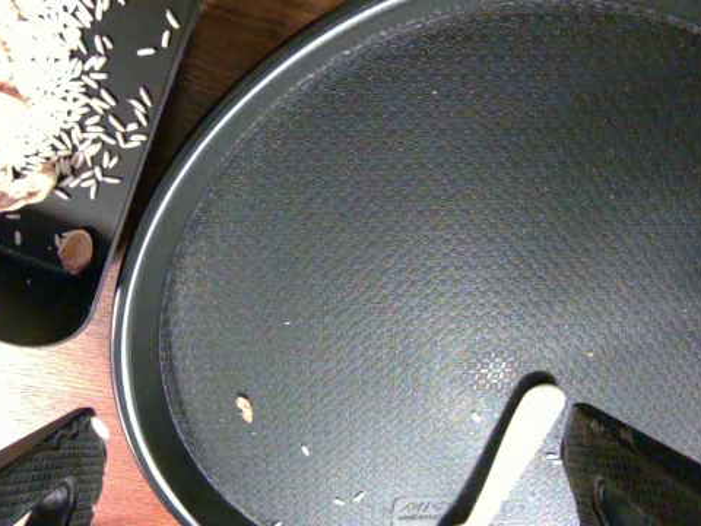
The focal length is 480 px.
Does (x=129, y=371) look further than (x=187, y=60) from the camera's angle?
Yes

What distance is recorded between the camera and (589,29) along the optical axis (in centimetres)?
17.8

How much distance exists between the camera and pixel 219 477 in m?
0.255

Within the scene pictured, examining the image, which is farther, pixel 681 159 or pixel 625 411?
pixel 625 411

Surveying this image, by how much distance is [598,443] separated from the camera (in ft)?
0.276

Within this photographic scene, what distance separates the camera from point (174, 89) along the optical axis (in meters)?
0.177

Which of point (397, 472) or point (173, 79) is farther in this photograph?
point (397, 472)

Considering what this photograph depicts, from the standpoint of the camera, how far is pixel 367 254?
209 mm

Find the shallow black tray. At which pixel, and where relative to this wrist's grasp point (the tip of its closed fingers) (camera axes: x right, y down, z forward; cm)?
[16,278], offset (-12.3, -2.8, 8.0)

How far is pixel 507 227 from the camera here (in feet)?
0.687

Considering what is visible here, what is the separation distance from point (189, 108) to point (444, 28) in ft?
0.327

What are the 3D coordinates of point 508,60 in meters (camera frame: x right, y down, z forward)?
(0.060, -0.076, 0.180)

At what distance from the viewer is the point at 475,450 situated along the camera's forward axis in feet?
0.869

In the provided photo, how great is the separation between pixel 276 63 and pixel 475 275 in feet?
0.408

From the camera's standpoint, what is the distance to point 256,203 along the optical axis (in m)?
0.195

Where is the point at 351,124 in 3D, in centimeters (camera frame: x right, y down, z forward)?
(0.0, -5.4, 18.5)

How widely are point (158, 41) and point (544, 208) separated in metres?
0.167

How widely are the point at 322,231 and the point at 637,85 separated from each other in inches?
5.43

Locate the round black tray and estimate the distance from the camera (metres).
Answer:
(453, 219), 0.205 metres
